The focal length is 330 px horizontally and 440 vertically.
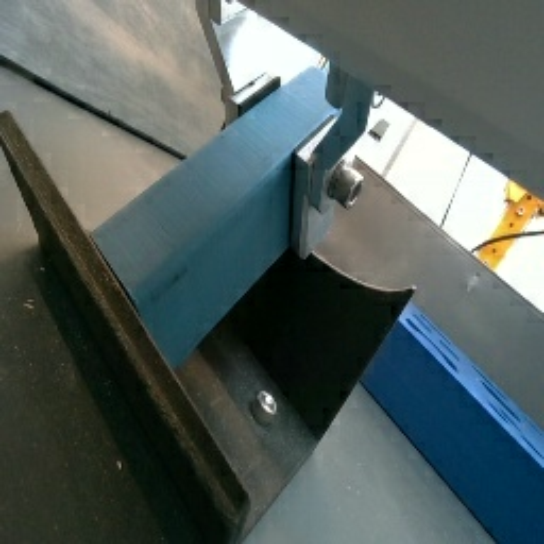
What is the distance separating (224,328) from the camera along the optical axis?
0.17m

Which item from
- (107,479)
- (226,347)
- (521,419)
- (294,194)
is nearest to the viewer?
(107,479)

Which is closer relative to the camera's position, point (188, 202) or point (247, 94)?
point (188, 202)

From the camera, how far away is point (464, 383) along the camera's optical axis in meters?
0.25

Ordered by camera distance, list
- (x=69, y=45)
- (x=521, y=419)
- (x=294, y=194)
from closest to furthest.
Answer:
(x=294, y=194)
(x=69, y=45)
(x=521, y=419)

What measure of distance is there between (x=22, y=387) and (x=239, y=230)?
0.07 meters

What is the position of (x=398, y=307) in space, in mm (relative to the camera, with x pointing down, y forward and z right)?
(11, 140, 56)

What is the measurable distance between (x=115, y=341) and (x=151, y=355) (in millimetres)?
12

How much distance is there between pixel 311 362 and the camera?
158 mm

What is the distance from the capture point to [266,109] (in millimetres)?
134

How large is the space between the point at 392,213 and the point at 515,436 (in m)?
0.38

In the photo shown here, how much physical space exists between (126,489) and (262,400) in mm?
61

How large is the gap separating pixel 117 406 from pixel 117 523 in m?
0.03

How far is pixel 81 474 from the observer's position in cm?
8.5

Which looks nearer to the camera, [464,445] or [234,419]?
[234,419]

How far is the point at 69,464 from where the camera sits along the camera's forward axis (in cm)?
8.5

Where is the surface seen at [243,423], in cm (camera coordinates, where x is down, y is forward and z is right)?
(4.5, 13.0, -0.9)

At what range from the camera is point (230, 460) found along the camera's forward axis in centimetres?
11.3

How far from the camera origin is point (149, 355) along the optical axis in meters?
0.07

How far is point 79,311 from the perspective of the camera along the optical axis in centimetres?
11.3

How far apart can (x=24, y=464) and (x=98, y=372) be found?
0.03 meters

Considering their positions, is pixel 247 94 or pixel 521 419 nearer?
pixel 247 94

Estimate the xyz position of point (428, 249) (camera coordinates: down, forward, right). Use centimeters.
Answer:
(-2.7, 53.7, 26.4)
